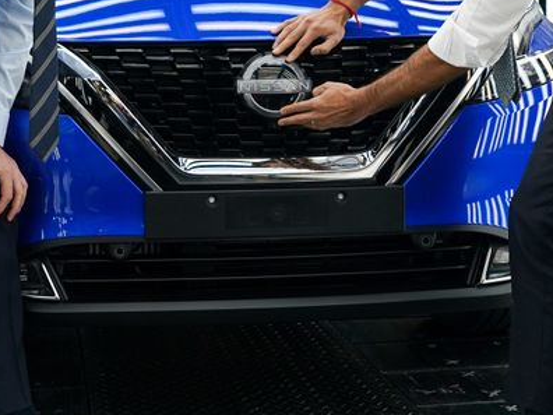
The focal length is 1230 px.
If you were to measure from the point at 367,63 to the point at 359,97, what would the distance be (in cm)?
30

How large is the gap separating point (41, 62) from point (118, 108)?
0.19m

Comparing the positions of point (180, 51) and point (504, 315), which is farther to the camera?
point (504, 315)

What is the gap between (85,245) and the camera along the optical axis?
2.51m

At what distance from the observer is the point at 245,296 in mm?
2612

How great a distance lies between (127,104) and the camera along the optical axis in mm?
2516

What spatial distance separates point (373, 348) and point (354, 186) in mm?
1104

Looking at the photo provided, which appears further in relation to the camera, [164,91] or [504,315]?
[504,315]

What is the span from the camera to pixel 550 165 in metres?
2.48

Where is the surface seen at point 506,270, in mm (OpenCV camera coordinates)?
(507, 138, 2761)

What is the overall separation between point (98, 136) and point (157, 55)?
210mm

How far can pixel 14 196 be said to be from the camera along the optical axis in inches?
94.5

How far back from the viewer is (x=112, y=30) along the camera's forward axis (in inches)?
100

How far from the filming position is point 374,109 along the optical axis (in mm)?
2375

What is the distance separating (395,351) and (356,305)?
3.12 feet

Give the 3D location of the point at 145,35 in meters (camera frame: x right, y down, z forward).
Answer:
(-0.27, -0.36, 2.54)

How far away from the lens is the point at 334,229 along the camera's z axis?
8.41ft

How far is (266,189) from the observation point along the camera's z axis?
254 centimetres

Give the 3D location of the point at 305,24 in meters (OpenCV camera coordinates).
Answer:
(0.06, -0.38, 2.53)

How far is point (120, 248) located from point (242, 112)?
0.38 meters

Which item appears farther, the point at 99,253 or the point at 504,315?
the point at 504,315
